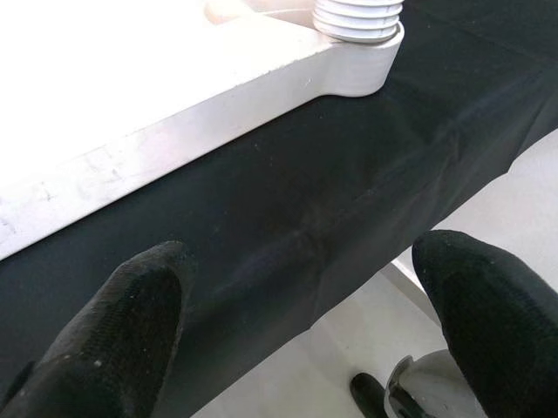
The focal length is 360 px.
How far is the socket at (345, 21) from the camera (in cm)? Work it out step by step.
Actual size ≈ 5.2 cm
Endpoints: (313, 21), (398, 21)
Size in the image = 398 − 313 = 85 px
Distance = focal length × actual size / size in the image = 360 × 5.2 / 85 = 22.0 cm
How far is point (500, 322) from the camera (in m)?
0.069
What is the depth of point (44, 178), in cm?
15.1
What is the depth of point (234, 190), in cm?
18.8
